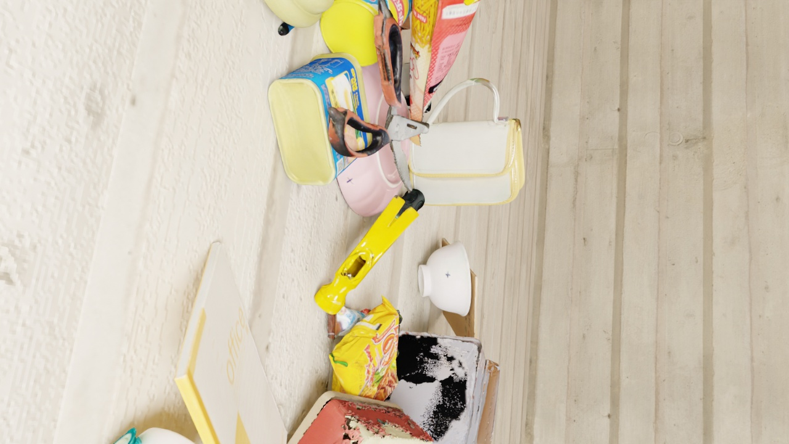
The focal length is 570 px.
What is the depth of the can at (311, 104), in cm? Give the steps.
Edge pixels: (318, 55), (318, 185)
Actual size ≈ 11.9 cm
Size in pixels = 185 - 55 = 130 px
Distance from the camera = focal length × actual size / size in pixels = 570 × 11.9 / 130 = 52.2 cm
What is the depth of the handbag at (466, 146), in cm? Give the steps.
Edge pixels: (469, 79), (469, 205)
Actual size ≈ 18.0 cm
Size in pixels = 205 - 79 = 126 px
Distance from the camera = focal length × actual size / size in pixels = 570 × 18.0 / 126 = 81.4 cm
